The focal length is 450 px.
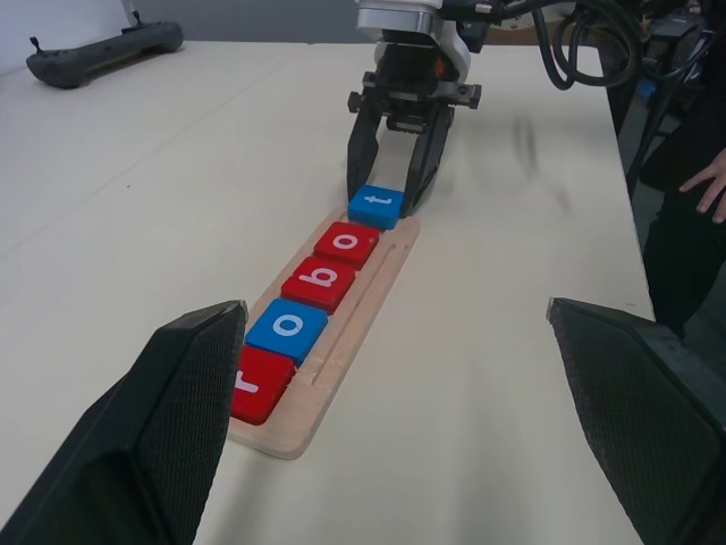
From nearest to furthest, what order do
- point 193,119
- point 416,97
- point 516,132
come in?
point 416,97, point 516,132, point 193,119

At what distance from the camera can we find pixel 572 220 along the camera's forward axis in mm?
282

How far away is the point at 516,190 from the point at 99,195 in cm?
31.4

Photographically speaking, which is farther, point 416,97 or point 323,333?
point 416,97

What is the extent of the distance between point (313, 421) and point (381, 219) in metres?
0.136

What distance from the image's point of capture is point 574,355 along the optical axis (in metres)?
0.093

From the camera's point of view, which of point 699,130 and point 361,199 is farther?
point 699,130

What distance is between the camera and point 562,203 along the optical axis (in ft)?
0.977

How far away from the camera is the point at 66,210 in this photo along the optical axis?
328mm

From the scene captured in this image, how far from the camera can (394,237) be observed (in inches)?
10.61

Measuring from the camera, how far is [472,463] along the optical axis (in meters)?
0.166

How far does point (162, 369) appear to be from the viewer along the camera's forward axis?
0.223ft

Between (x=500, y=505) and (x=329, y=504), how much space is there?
60 millimetres

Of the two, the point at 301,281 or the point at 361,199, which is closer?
the point at 301,281

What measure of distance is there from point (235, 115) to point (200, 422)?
0.437 m

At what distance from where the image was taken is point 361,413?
0.184 m

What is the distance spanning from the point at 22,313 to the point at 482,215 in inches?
10.97

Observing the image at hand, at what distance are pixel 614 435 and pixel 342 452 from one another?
11.4cm

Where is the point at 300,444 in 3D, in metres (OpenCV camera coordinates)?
(-0.024, 0.065, 0.170)

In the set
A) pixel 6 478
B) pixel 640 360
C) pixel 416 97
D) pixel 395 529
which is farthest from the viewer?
pixel 416 97

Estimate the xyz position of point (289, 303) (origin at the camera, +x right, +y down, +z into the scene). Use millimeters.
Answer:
(-36, 14, 220)

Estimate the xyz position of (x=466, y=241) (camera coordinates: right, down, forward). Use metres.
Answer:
(0.063, -0.021, 0.270)

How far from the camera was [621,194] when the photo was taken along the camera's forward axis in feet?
0.998
